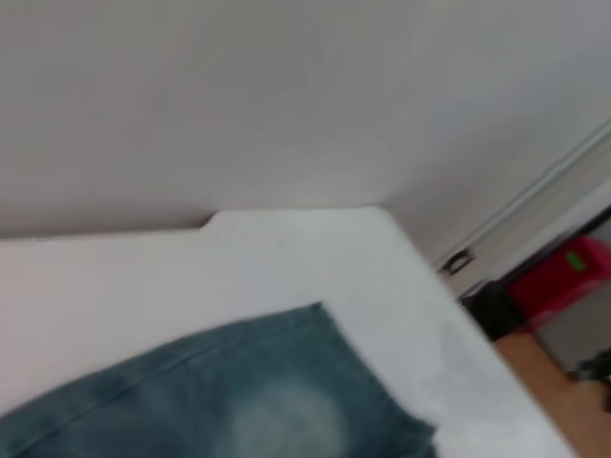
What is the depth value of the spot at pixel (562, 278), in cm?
254.8 centimeters
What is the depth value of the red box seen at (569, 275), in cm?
253.1 centimeters
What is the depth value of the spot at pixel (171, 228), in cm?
63.3 centimeters
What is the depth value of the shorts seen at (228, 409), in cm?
48.3 centimeters
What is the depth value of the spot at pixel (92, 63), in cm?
39.4 centimeters
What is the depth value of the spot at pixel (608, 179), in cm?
208.2 centimeters
